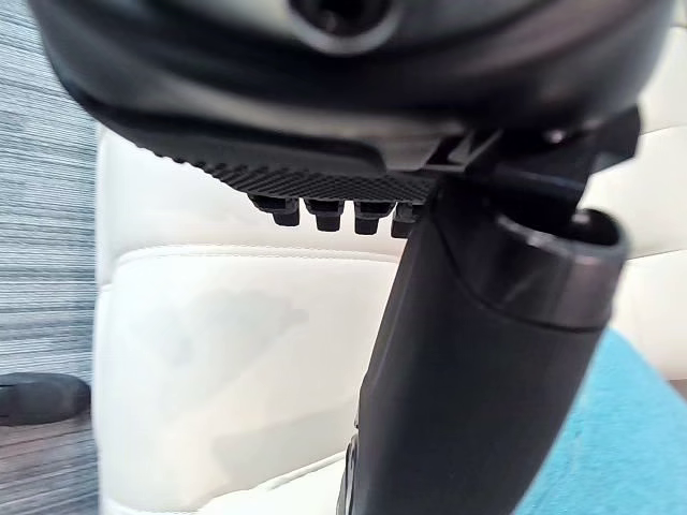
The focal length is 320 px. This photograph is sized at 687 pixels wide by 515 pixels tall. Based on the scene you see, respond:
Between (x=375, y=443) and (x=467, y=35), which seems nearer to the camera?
(x=467, y=35)

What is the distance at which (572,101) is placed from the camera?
0.043 metres

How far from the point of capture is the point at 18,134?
19.32 inches

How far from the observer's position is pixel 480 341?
0.051 meters

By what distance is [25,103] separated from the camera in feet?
1.633

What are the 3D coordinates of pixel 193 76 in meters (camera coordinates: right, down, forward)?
(-0.022, -0.027, 0.043)

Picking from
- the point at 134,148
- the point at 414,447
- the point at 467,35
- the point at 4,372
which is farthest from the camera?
the point at 4,372

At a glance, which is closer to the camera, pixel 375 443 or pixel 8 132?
pixel 375 443

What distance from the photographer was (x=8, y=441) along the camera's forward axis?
444 mm

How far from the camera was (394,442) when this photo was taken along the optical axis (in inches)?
2.49

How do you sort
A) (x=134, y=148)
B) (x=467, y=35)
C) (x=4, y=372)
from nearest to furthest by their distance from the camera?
(x=467, y=35) < (x=134, y=148) < (x=4, y=372)

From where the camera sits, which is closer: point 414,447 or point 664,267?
point 414,447

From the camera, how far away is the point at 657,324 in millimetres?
492

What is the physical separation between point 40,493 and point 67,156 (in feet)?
1.717

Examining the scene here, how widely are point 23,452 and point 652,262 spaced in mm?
993

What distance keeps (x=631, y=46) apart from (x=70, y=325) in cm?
68.2

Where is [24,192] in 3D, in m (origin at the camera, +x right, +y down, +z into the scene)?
(-0.520, -0.129, 0.488)

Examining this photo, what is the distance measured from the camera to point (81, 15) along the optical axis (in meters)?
0.038

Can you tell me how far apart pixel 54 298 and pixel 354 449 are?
0.626 meters

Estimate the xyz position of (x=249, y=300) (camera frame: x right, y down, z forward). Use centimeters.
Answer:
(-8.2, 2.0, 24.2)

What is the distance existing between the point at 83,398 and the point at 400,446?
25.25 inches

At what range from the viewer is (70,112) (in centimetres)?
52.9
